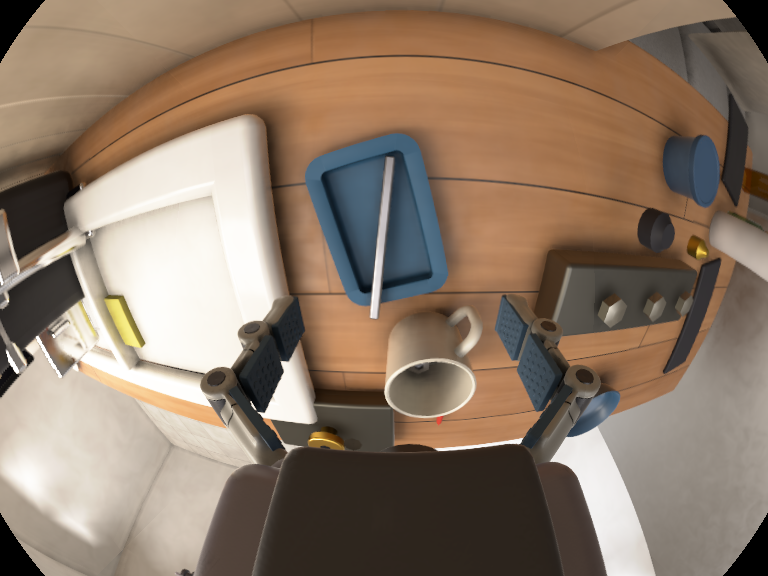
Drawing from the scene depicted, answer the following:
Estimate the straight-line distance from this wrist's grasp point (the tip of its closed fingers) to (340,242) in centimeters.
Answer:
12.9

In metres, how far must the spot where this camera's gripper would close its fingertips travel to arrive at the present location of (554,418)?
0.09

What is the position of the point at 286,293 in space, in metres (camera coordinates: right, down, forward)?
(-0.102, 0.006, 0.267)

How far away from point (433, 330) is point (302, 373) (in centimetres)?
16.9

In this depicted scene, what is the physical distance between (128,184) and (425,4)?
357 mm

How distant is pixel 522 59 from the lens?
0.17m

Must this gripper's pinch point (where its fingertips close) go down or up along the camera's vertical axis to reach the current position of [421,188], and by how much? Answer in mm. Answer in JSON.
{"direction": "up", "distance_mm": 99}

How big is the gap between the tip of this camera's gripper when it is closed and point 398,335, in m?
0.14

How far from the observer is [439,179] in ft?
0.76

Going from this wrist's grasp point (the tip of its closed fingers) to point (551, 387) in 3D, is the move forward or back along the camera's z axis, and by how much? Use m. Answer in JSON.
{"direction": "back", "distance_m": 0.058}

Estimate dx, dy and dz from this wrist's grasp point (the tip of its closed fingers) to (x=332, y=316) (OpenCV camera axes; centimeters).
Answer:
(-6.8, 2.0, 16.6)

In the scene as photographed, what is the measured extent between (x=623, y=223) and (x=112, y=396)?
4.16 meters

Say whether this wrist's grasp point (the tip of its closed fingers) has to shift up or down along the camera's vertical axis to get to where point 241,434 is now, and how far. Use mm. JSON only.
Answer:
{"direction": "down", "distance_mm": 33}

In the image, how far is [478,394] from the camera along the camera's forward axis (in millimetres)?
363

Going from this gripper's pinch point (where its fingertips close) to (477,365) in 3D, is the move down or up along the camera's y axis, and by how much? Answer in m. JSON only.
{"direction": "down", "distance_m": 0.091}

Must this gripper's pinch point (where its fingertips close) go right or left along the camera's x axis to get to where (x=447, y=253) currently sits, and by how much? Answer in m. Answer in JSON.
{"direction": "right", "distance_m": 0.056}

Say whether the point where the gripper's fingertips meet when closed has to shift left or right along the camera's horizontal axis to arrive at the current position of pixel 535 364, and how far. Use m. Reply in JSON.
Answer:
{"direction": "right", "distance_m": 0.053}

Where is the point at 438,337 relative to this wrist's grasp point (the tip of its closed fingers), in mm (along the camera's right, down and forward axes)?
(44, 34, 111)

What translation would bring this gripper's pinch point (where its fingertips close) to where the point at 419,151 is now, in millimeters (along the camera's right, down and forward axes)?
(21, -128, 65)

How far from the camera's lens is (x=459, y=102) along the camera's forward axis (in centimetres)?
19.5
